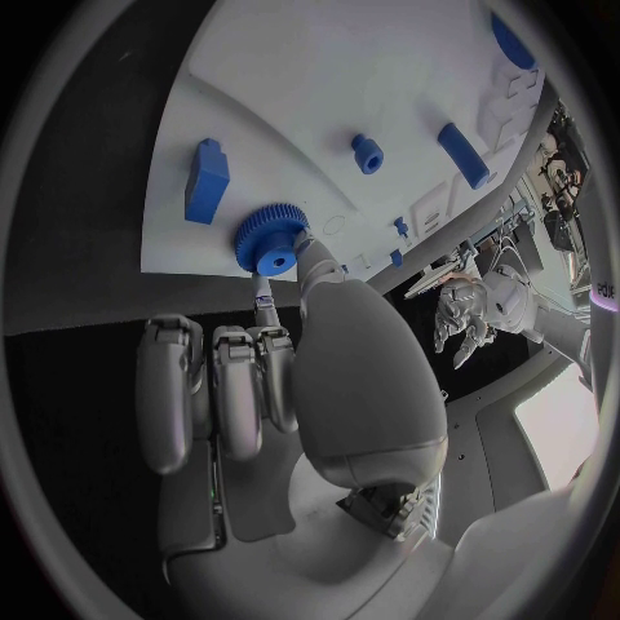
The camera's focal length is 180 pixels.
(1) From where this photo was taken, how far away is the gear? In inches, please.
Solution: Approximately 4.4in.
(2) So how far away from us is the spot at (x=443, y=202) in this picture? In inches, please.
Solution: Approximately 6.7in.
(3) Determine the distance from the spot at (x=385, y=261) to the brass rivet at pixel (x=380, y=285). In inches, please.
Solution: Not in view.
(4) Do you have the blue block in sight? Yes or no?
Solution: Yes.
